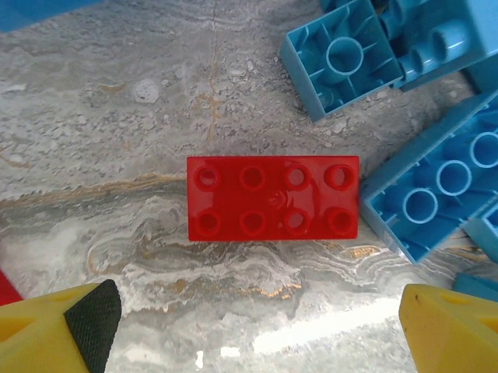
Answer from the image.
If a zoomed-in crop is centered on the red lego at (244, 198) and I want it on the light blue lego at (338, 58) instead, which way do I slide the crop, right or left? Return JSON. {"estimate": "right"}
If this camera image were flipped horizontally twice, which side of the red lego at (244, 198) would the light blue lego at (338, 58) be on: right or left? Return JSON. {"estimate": "right"}
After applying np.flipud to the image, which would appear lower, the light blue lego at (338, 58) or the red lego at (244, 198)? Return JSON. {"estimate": "the light blue lego"}
